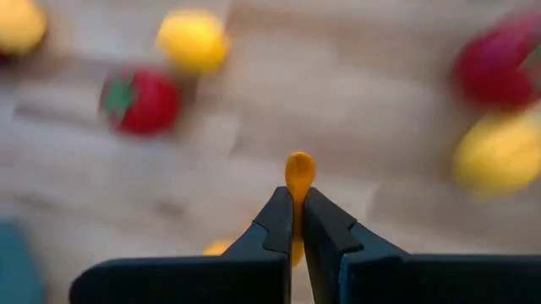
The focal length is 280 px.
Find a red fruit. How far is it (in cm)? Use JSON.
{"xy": [139, 102], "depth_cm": 23.3}
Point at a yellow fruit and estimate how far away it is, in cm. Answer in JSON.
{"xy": [499, 151], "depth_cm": 20.2}
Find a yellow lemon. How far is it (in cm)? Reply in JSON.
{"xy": [23, 20], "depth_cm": 28.9}
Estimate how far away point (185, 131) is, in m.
0.29
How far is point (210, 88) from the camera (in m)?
0.29
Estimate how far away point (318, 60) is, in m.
0.27
